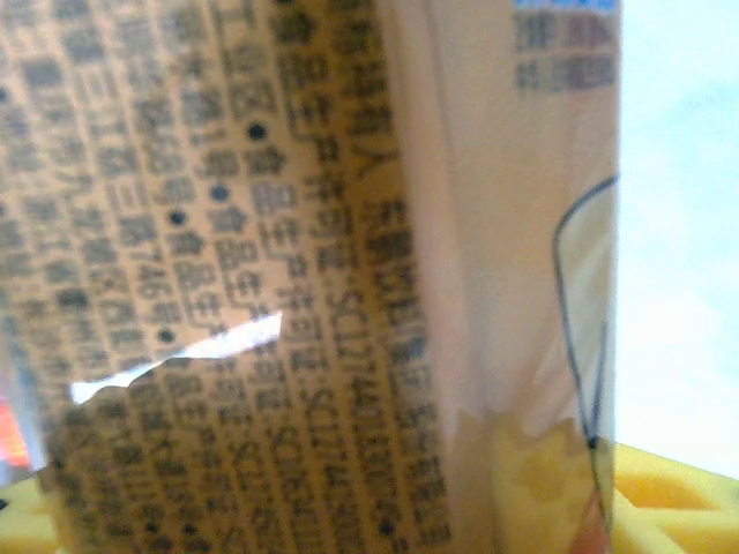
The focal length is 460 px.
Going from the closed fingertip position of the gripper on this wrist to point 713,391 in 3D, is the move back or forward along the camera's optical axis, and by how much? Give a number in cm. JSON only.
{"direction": "forward", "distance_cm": 9.2}

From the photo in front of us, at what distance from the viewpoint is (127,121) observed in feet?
0.155

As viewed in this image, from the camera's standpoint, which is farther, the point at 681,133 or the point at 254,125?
the point at 681,133

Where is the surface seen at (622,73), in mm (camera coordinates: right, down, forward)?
(112, -89, 194)

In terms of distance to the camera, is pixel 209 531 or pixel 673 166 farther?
pixel 673 166

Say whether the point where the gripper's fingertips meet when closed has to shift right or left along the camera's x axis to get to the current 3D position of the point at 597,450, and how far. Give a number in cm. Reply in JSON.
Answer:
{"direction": "right", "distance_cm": 3.1}

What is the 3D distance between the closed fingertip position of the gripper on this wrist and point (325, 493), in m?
0.038

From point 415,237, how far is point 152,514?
4.6cm

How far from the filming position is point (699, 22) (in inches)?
7.29

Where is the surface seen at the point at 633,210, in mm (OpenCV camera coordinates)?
(116, -29, 194)

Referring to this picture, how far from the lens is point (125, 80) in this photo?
0.152 feet

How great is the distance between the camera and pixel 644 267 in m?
0.193

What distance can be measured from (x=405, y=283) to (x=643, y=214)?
18.4cm

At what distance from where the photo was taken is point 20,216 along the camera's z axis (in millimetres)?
48

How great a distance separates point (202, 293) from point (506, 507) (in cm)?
4.6

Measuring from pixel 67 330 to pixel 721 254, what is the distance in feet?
0.733

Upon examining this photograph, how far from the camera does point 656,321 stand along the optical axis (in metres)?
0.192

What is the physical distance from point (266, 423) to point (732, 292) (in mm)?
206

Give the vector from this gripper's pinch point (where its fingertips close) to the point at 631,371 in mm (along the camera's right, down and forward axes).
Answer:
(114, 5, 102)

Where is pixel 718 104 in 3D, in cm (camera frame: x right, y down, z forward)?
(14.4, -7.1, 18.3)

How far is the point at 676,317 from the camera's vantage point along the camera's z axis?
0.620 ft

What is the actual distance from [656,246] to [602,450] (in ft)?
0.532

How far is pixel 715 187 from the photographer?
0.603 ft

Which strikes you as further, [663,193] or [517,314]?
[663,193]

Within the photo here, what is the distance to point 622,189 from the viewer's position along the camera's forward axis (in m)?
0.195
